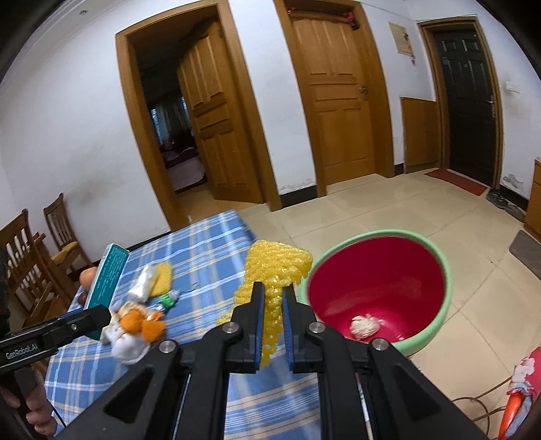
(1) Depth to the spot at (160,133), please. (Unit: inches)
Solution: 124.5 in
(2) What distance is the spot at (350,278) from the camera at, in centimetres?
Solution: 40.8 cm
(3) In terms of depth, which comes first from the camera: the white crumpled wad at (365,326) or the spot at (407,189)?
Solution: the white crumpled wad at (365,326)
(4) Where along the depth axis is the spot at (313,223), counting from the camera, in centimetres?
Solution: 149.9 cm
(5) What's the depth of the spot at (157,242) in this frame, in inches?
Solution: 20.2 in
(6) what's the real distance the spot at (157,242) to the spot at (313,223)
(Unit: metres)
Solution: 1.171 m
